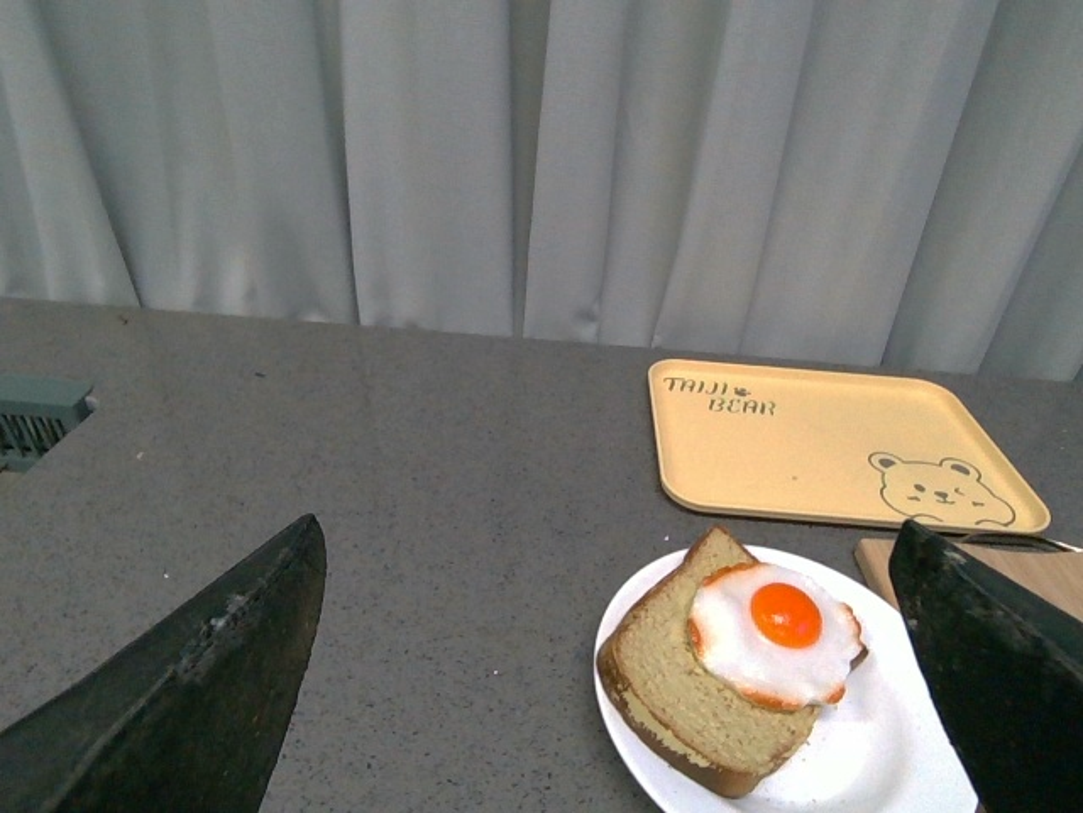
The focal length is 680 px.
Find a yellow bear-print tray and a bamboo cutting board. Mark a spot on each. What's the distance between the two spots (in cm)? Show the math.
Yellow bear-print tray: pixel (757, 441), depth ≈ 61.8 cm
Bamboo cutting board: pixel (1046, 575), depth ≈ 48.1 cm
Gap in the image plane ≈ 18.9 cm
Depth gap = 61.8 − 48.1 = 13.7 cm
Distance = √(gap in the image plane² + depth gap²) = √(18.9² + 13.7²) = 23.3 cm
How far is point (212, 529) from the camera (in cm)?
48.5
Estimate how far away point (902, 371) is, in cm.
75.1
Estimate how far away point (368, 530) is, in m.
0.49
